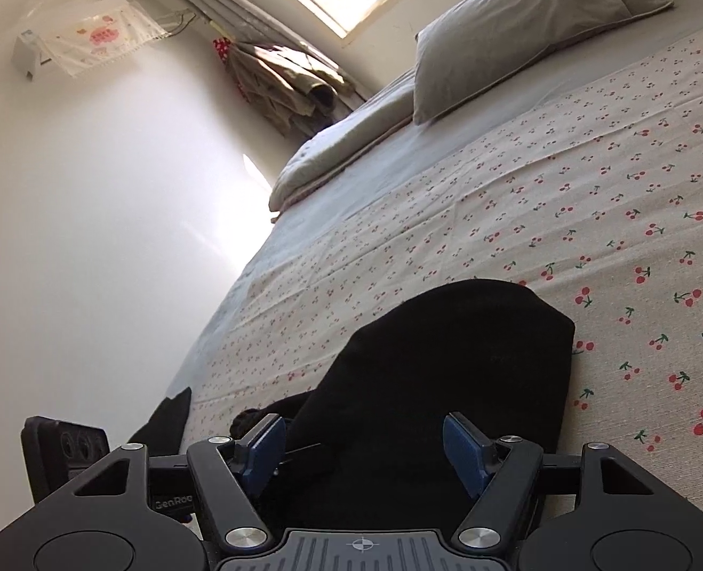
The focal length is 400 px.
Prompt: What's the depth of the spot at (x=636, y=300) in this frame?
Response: about 200 mm

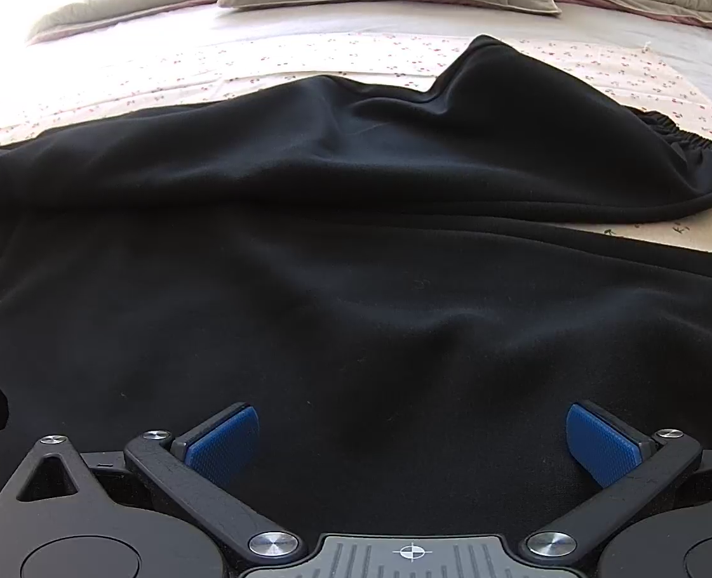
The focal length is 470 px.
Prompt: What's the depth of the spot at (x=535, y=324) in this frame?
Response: about 194 mm

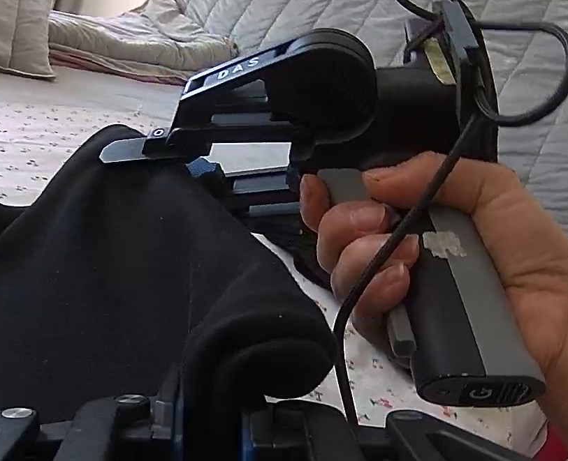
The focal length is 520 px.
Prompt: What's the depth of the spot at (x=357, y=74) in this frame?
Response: about 192 mm

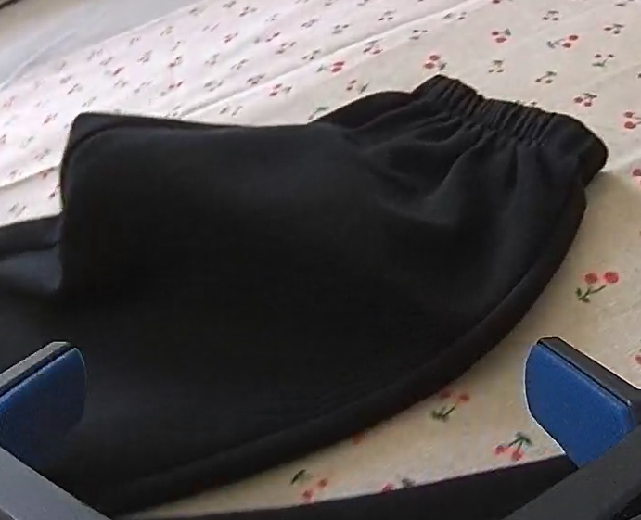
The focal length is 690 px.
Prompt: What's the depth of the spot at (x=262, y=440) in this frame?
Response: about 237 mm

